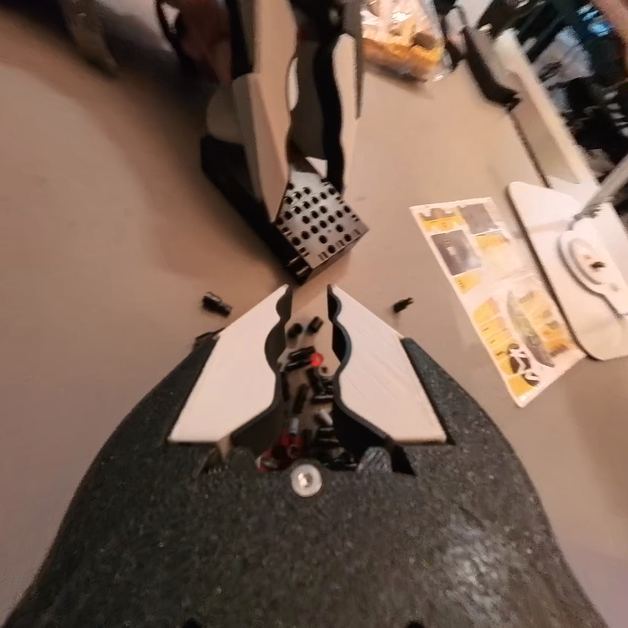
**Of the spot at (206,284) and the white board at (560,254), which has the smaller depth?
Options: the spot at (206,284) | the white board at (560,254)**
the spot at (206,284)

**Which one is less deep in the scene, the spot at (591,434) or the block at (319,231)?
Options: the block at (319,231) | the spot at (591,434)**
the block at (319,231)

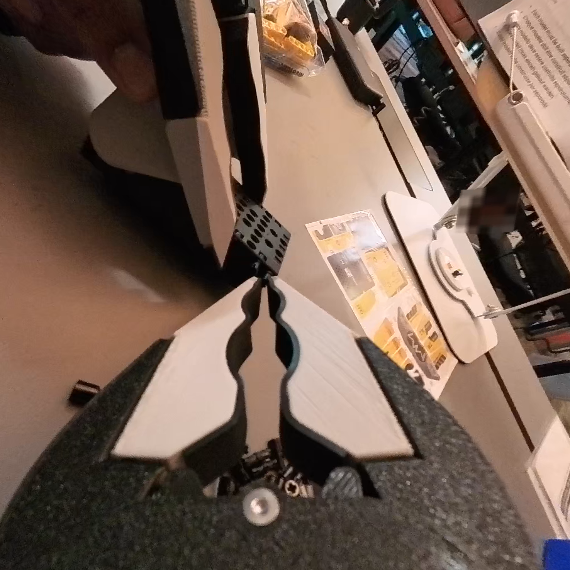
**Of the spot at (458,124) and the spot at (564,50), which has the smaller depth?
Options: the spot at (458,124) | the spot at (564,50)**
the spot at (564,50)

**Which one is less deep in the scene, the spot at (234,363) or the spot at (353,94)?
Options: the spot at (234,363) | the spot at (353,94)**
the spot at (234,363)

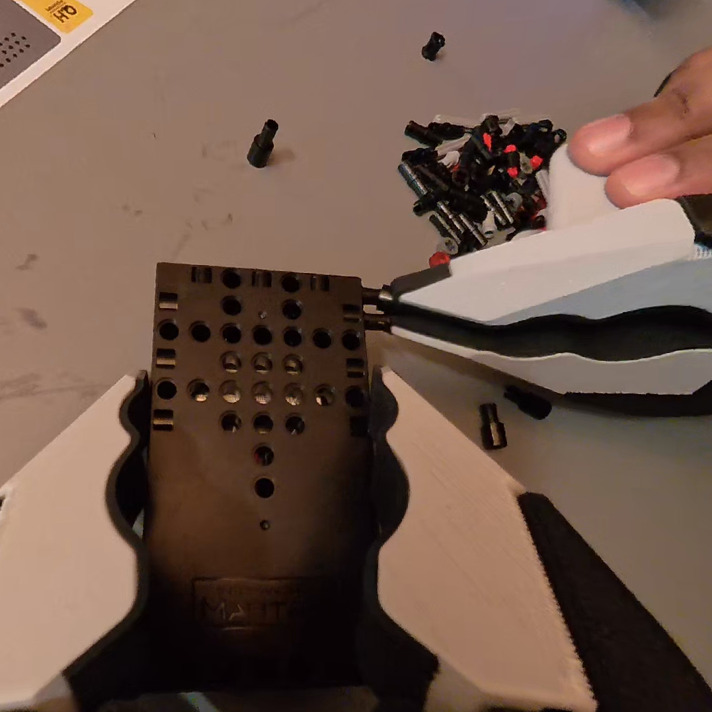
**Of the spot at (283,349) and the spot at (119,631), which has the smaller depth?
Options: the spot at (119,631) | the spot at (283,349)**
the spot at (119,631)

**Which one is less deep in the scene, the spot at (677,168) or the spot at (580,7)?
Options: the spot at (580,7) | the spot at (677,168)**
the spot at (677,168)

